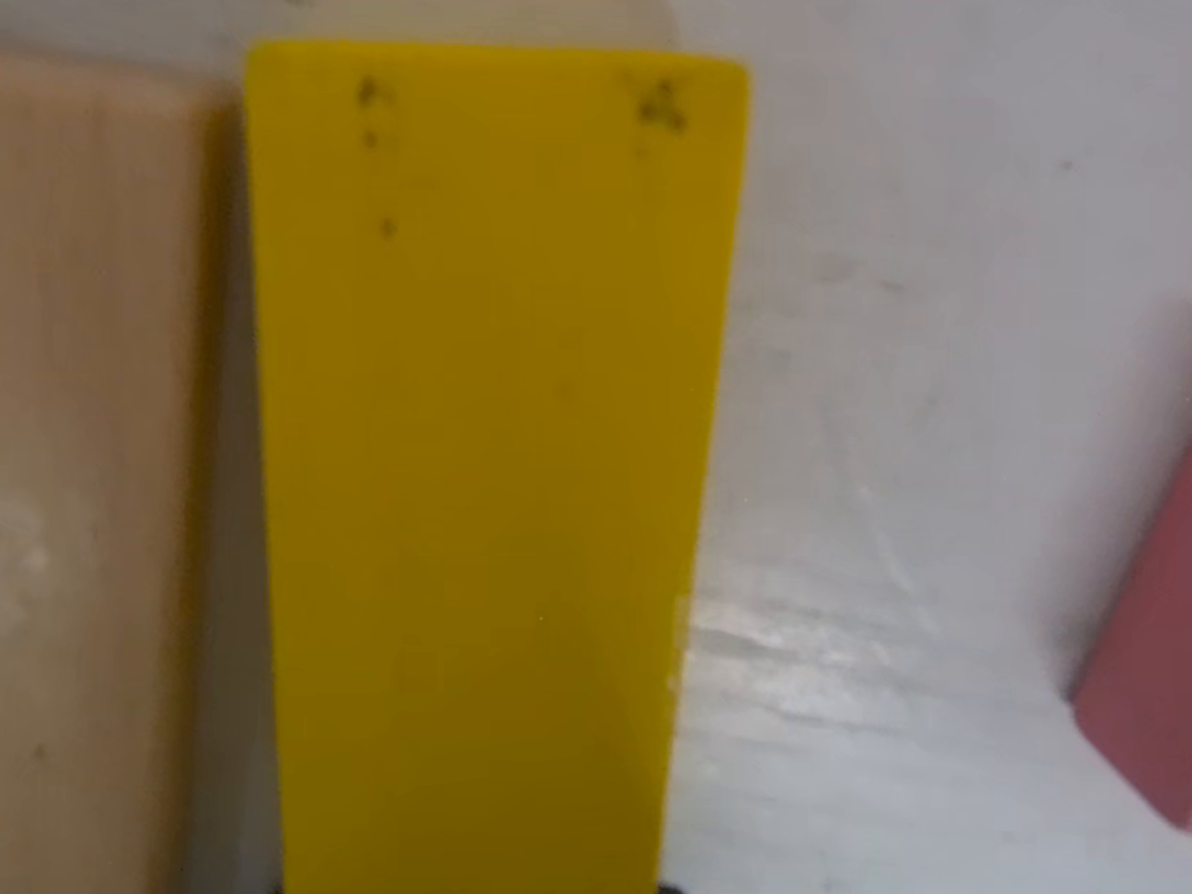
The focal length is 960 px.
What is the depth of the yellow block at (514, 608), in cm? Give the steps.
Actual size ≈ 2.9 cm
Endpoints: (272, 608), (686, 608)
Size in the image = 686 - 272 = 414 px
Depth = focal length × actual size / size in the image = 960 × 2.9 / 414 = 6.7 cm
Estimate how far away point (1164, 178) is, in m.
0.067
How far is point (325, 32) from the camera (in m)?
0.063
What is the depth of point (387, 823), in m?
0.073
